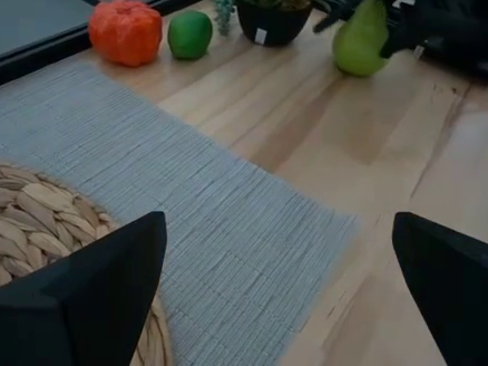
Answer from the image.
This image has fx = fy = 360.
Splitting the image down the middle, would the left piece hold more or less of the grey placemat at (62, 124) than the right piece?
more
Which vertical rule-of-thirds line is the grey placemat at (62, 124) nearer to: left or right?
left
